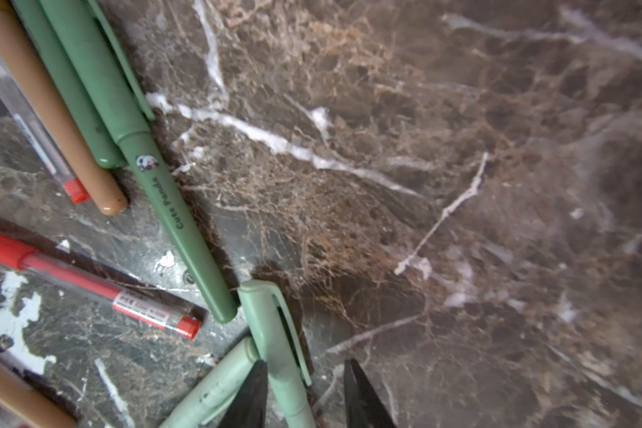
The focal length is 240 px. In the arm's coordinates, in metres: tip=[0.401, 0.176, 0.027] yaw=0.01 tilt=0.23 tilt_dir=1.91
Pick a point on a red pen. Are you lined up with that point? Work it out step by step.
Red pen: pixel (60, 275)
Where the gripper would land: (317, 324)
Gap right in the image ~ -0.118 m
Gap up in the image ~ 0.019 m
Image right, in the arm's axes = (cos(yaw), sin(yaw)) = (cos(0.01), sin(0.01)) = (1.000, 0.010)
Image up, in the arm's axes = (-sin(yaw), cos(yaw)) = (-0.010, 1.000)
Move = gap right * image right + gap up * image up = -0.118 * (1.000, 0.010) + 0.019 * (-0.010, 1.000) = (-0.118, 0.018) m
New position = tip + move = (0.401, 0.176) + (-0.118, 0.018) = (0.283, 0.194) m
Distance to move = sqrt((-0.118)**2 + 0.018**2) = 0.119 m
Lined up (within 0.02 m)? 0.119 >= 0.02, so no
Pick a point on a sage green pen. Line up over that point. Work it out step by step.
Sage green pen: pixel (117, 100)
Where the gripper would land: (317, 324)
Gap right in the image ~ -0.077 m
Gap up in the image ~ 0.089 m
Image right, in the arm's axes = (cos(yaw), sin(yaw)) = (cos(0.01), sin(0.01)) = (1.000, 0.010)
Image up, in the arm's axes = (-sin(yaw), cos(yaw)) = (-0.010, 1.000)
Move = gap right * image right + gap up * image up = -0.077 * (1.000, 0.010) + 0.089 * (-0.010, 1.000) = (-0.078, 0.088) m
New position = tip + move = (0.401, 0.176) + (-0.078, 0.088) = (0.323, 0.264) m
Distance to move = sqrt((-0.078)**2 + 0.088**2) = 0.118 m
Lined up before the move (within 0.02 m)? 0.118 >= 0.02, so no
